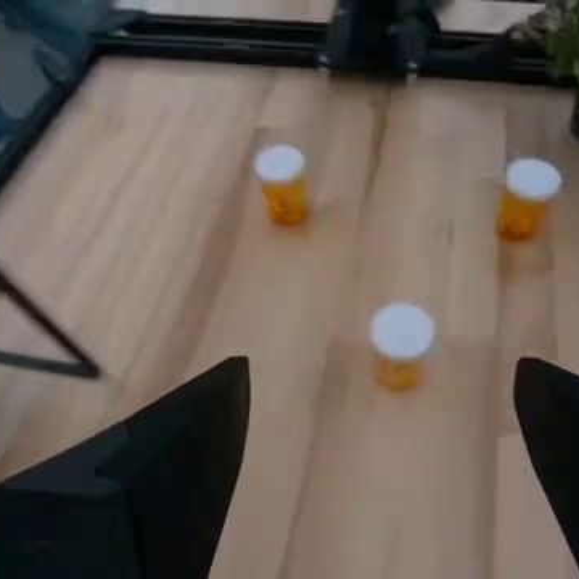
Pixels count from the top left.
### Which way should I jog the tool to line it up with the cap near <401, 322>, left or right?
Right.

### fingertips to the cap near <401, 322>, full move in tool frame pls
Right 31 mm / down 91 mm / forward 248 mm.

